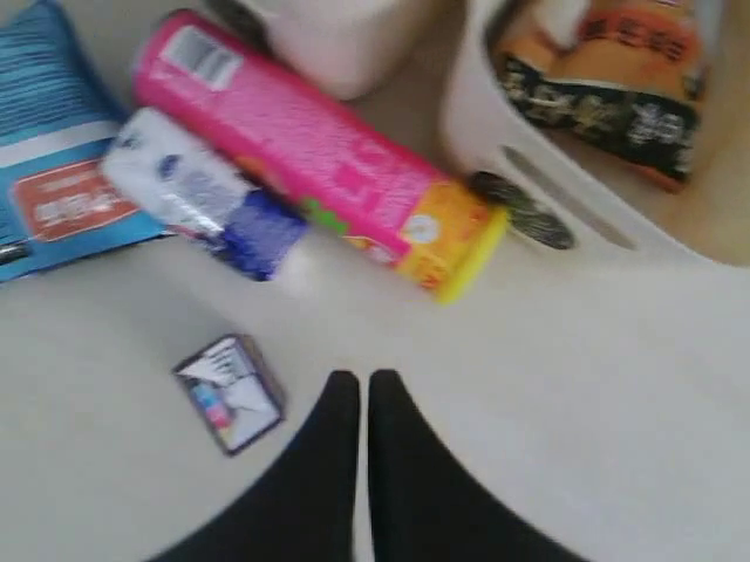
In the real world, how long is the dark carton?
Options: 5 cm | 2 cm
5 cm

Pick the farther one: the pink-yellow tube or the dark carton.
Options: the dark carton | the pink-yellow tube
the pink-yellow tube

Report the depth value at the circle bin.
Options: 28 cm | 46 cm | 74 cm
28 cm

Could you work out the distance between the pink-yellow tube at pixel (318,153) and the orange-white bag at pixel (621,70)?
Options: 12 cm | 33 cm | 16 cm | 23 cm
16 cm

